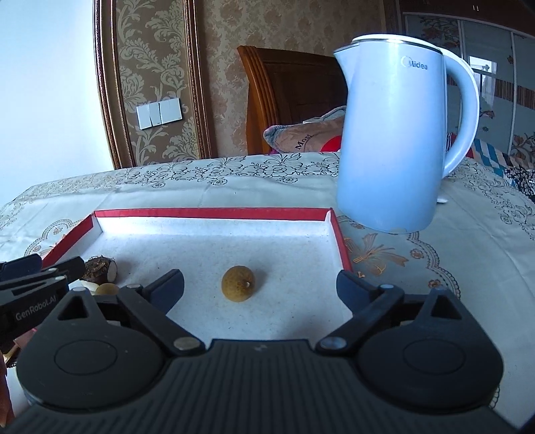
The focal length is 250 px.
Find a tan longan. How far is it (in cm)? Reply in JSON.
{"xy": [238, 283], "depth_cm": 19.4}
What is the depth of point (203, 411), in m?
0.04
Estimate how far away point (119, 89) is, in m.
0.71
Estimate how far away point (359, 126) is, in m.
0.27
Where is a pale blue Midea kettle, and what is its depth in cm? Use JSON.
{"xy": [398, 140], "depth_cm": 23.9}
